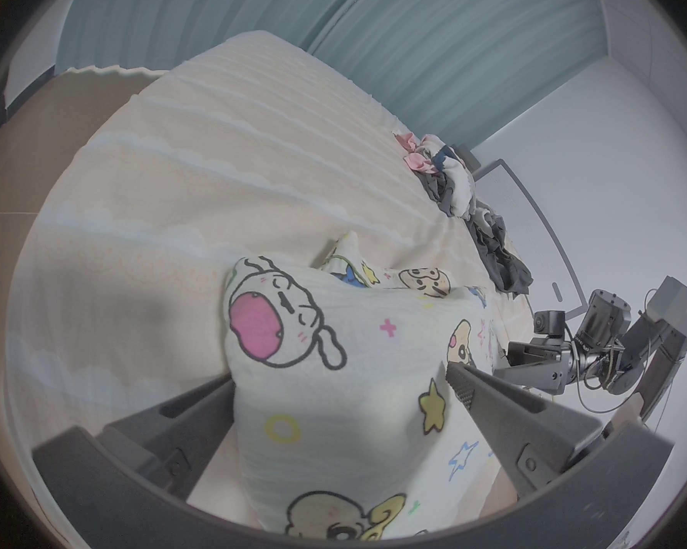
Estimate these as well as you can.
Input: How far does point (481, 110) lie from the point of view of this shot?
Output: around 116.1 centimetres
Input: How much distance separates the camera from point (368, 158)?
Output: around 31.2 centimetres
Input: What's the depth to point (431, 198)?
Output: around 45.6 centimetres
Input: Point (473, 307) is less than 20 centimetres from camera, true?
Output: yes
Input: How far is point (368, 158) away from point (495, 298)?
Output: around 50.5 centimetres
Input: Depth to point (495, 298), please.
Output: around 47.8 centimetres
